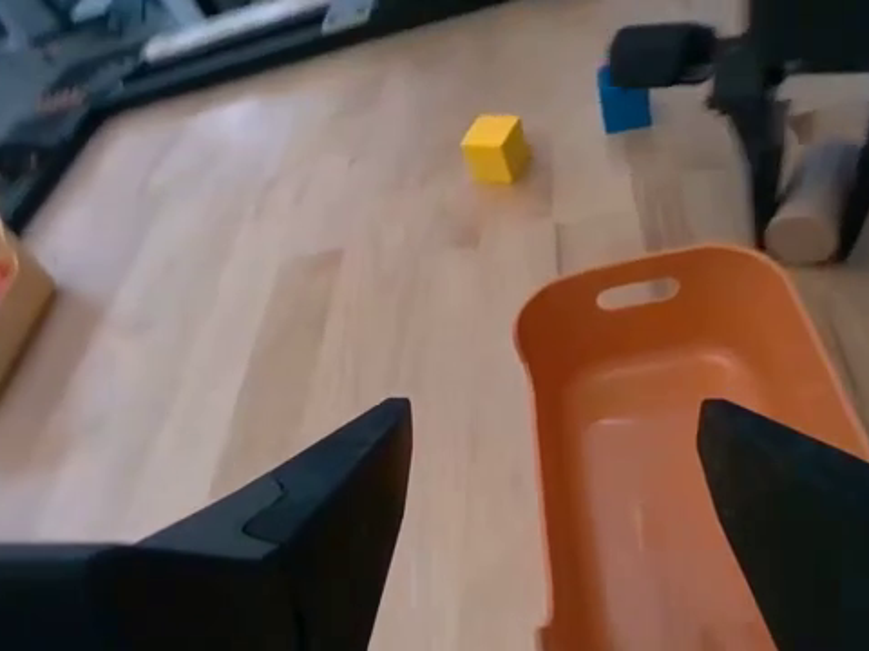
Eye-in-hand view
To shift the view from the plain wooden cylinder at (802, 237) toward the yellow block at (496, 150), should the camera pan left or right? Left
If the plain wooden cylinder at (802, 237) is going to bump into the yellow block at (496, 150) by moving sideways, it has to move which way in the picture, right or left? Left
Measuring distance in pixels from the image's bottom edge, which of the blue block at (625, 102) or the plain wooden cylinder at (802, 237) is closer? The plain wooden cylinder
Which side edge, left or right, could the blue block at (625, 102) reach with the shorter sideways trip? Right
